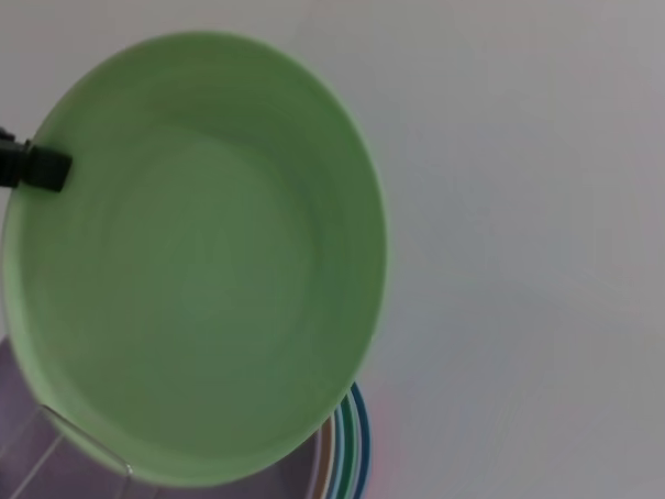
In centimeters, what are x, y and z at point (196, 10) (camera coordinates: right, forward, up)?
(-13.9, 68.7, 24.4)

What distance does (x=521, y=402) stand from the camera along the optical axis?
526 millimetres

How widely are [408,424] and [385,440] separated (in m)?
0.022

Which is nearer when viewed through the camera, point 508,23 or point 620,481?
point 620,481

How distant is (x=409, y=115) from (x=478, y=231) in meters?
0.129

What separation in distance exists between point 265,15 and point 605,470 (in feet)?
1.690

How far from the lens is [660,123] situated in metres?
0.561

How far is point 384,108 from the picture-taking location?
62.3 centimetres

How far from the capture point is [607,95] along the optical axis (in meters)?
0.579

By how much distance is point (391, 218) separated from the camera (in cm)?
59.1

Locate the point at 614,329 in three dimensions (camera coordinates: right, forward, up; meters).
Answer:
(0.224, 0.528, -0.063)

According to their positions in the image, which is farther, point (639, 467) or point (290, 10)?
point (290, 10)

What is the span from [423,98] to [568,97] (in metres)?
0.127

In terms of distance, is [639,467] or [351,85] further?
[351,85]

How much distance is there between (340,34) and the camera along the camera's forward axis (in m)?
0.655

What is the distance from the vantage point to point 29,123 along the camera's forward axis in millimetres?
669

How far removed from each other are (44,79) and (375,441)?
19.05 inches

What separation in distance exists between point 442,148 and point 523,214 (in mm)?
94

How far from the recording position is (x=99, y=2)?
27.54 inches

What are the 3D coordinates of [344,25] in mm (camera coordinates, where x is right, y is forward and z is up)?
(12, 657, 220)

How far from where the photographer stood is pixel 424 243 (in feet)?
1.897
